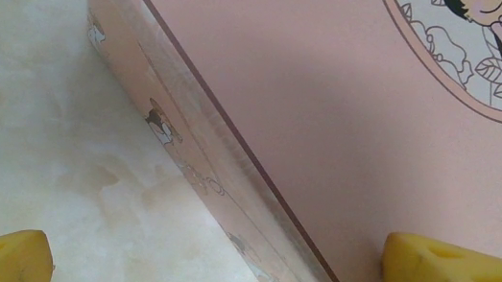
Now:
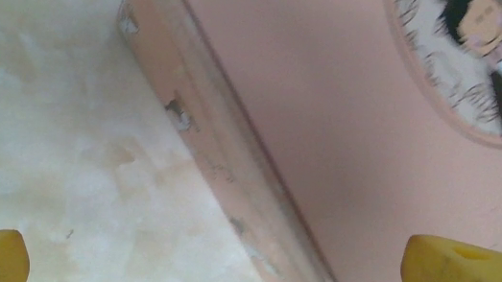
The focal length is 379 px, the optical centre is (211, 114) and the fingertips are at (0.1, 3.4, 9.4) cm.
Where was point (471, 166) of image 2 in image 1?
[494, 149]
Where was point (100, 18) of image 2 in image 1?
[68, 32]
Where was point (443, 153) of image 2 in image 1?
[460, 138]
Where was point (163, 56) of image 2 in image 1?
[132, 60]
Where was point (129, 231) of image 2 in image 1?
[118, 261]
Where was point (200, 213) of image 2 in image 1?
[196, 233]
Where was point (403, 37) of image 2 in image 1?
[399, 11]
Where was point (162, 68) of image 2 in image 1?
[135, 75]
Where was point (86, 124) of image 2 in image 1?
[61, 146]
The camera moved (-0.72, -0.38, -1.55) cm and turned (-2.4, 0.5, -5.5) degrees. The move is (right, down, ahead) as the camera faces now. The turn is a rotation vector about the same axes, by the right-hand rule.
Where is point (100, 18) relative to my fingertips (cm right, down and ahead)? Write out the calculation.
Same point in image 1: (68, 32)
Lens distortion: small
Corrected for the turn = (68, 32) rotated by (2.4, -0.5, 5.5) degrees = (72, 1)
Disparity in x = 72 − 100 = -28 px
Pixels from centre = 72 − 211 = -139 px
Depth = (focal length × move right − pixels from centre × move ahead) ÷ disparity = (379 × (-0.72) − (-139) × (-1.55)) ÷ (-28) = (-272.88 − 215.45) ÷ (-28) = -488.33 ÷ (-28) = 17.4 cm
Right of the camera = (x − centre x) × depth ÷ focal length = (100 − 211) × 17.4 ÷ 379 = -5.1 cm
Down from the camera = (y − centre y) × depth ÷ focal length = (18 − 114) × 17.4 ÷ 379 = -4.4 cm
Offset = (right, down, depth) − fingertips = (-5.1, -4.4, 17.4) − (0.1, 3.4, 9.4) = (-5.2, -7.8, 8.0) cm
If I closed now, would that point be between the fingertips? no
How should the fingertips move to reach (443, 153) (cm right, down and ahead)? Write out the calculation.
Same point in image 1: (460, 138)
Lens distortion: small
Corrected for the turn = (460, 138) rotated by (2.4, -0.5, 5.5) degrees = (452, 145)
Disparity in x = 452 − 443 = 9 px, too small to triangulate
Estimated depth ≈ 12.4 cm
Right of the camera = (x − centre x) × depth ÷ focal length = (443 − 211) × 12.4 ÷ 379 = 7.6 cm
Down from the camera = (y − centre y) × depth ÷ focal length = (153 − 114) × 12.4 ÷ 379 = 1.3 cm
Offset = (right, down, depth) − fingertips = (7.6, 1.3, 12.4) − (0.1, 3.4, 9.4) = (7.5, -2.1, 3.0) cm
If I closed now, would that point be between the fingertips? no
